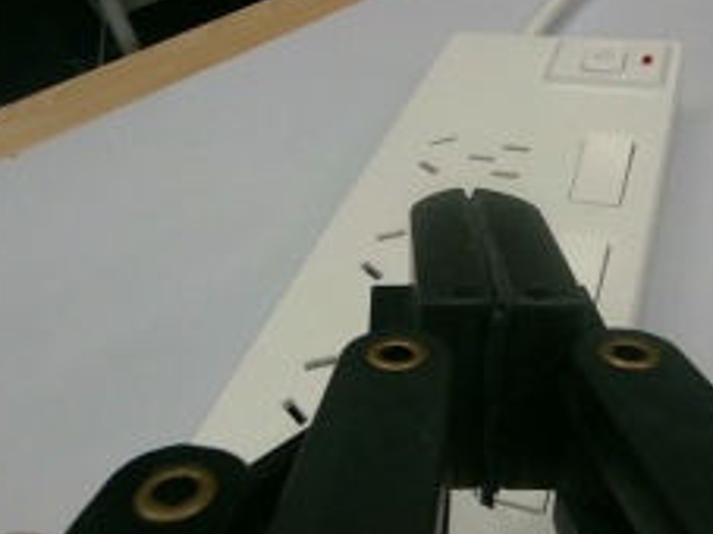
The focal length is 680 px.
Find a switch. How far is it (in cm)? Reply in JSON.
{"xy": [607, 146], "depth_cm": 20.5}
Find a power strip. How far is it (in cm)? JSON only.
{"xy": [538, 114], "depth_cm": 22.2}
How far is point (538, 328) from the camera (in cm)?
8.6
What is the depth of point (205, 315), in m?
0.216
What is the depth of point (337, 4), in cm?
39.4
